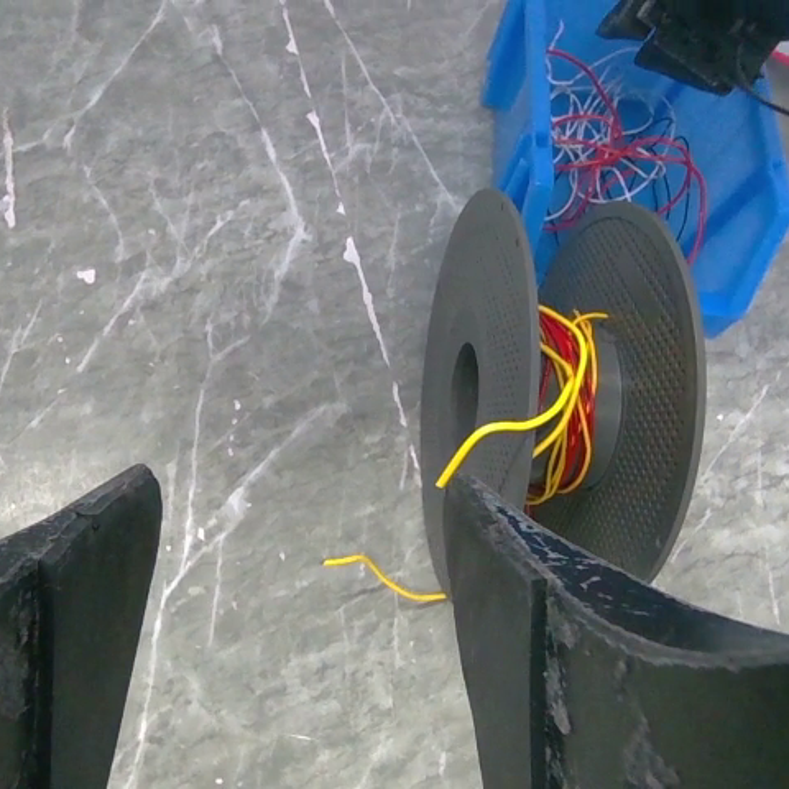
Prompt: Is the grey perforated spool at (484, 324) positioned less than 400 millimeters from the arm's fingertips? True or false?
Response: true

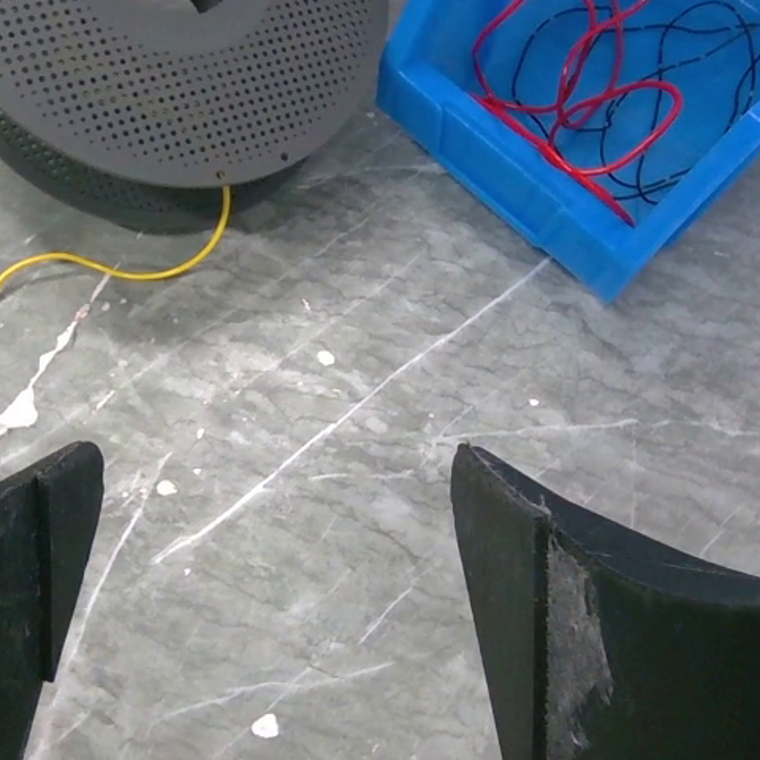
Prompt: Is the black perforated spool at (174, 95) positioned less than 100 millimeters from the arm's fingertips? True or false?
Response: false

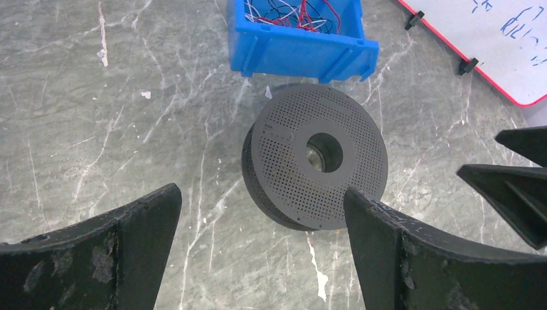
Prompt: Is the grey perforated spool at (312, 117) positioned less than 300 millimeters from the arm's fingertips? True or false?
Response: true

